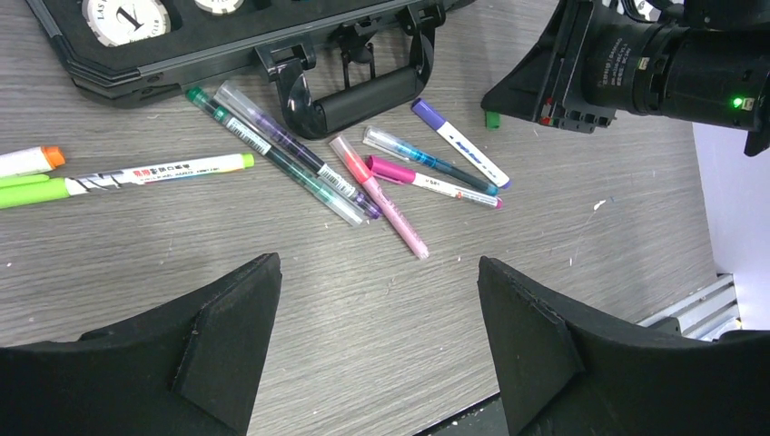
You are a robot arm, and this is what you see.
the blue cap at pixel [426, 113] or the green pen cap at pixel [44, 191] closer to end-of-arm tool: The green pen cap.
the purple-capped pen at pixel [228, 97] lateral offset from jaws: 98 mm to the left.
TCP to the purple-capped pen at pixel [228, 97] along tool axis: 139 mm.
